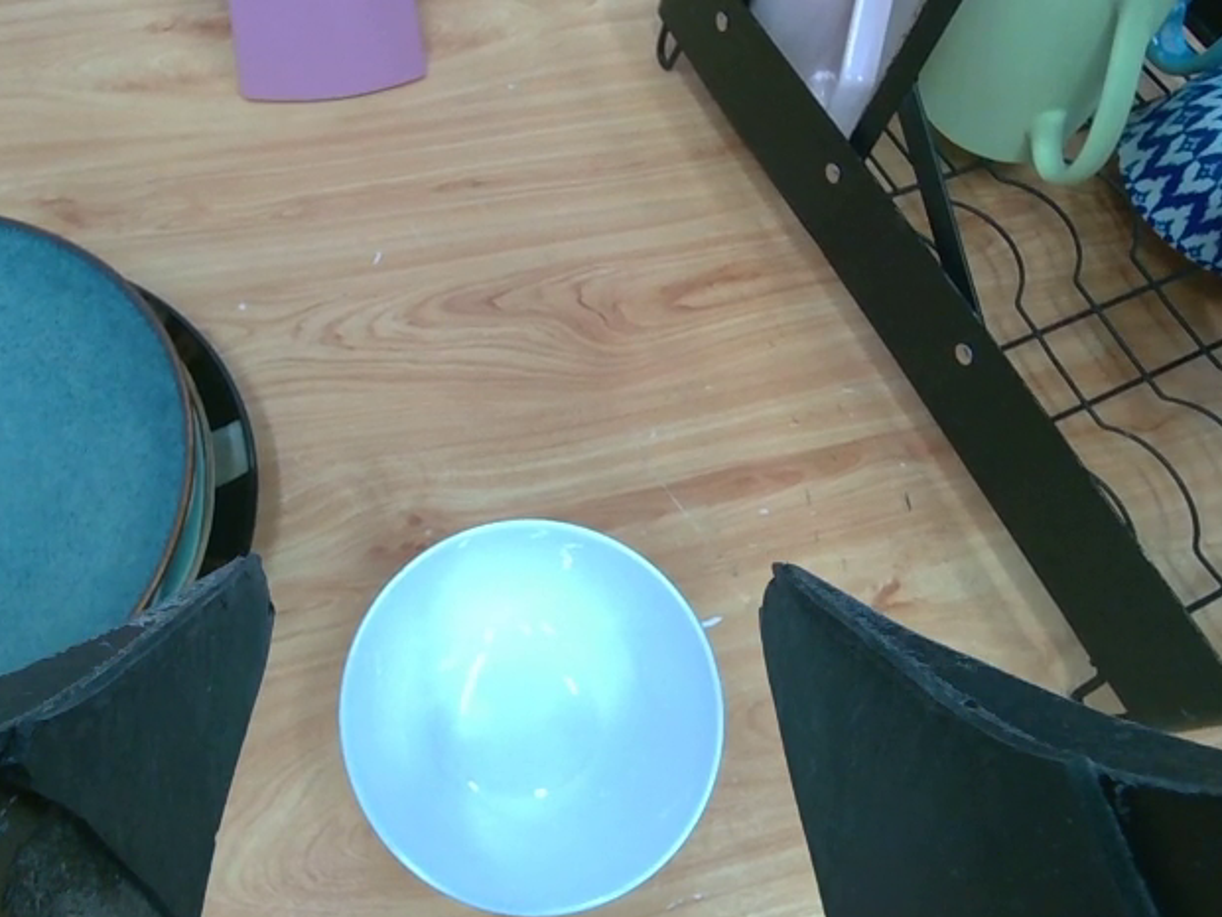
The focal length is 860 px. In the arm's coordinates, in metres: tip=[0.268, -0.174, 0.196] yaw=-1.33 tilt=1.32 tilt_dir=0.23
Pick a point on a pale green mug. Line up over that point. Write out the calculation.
Pale green mug: pixel (1033, 64)
Going straight down, the gripper lands at: (487, 726)
Offset right in the picture: about 0.226 m
Offset up in the picture: about 0.272 m
Picture right, in the arm's axes = (cos(yaw), sin(yaw)) = (cos(-1.33), sin(-1.33)) = (0.238, -0.971)
Picture up, in the arm's axes = (-sin(yaw), cos(yaw)) = (0.971, 0.238)
Move = offset right * picture right + offset up * picture up = 0.226 * (0.238, -0.971) + 0.272 * (0.971, 0.238) = (0.318, -0.155) m
Goal = tip + move = (0.268, -0.174) + (0.318, -0.155) = (0.586, -0.329) m
Length of the move = sqrt(0.318^2 + (-0.155)^2) = 0.354 m
Lined up before moving (within 0.02 m)? 0.354 >= 0.02, so no
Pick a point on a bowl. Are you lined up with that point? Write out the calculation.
Bowl: pixel (529, 685)
Going straight down, the gripper lands at: (487, 726)
Offset right in the picture: about 0.015 m
Offset up in the picture: about 0.014 m
Picture right, in the arm's axes = (cos(yaw), sin(yaw)) = (cos(-1.33), sin(-1.33)) = (0.238, -0.971)
Picture up, in the arm's axes = (-sin(yaw), cos(yaw)) = (0.971, 0.238)
Move = offset right * picture right + offset up * picture up = 0.015 * (0.238, -0.971) + 0.014 * (0.971, 0.238) = (0.017, -0.011) m
Goal = tip + move = (0.268, -0.174) + (0.017, -0.011) = (0.285, -0.185) m
Length of the move = sqrt(0.017^2 + (-0.011)^2) = 0.02025 m
Lined up (within 0.02 m)? 0.02025 >= 0.02, so no
